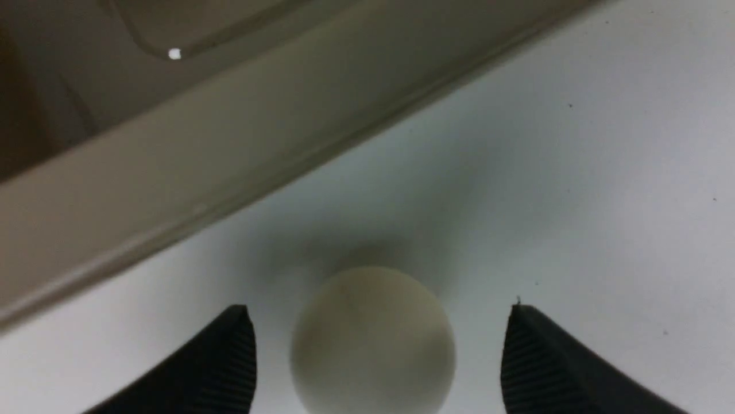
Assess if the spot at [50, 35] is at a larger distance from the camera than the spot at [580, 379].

yes

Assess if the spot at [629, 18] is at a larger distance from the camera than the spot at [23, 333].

yes

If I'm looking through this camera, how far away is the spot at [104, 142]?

That's 5.9 in.

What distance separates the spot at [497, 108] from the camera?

About 6.3 in.

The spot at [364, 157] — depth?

Close to 6.1 in.

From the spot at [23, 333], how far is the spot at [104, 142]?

I get 2.3 in.

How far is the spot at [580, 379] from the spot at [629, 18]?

Around 5.2 in.

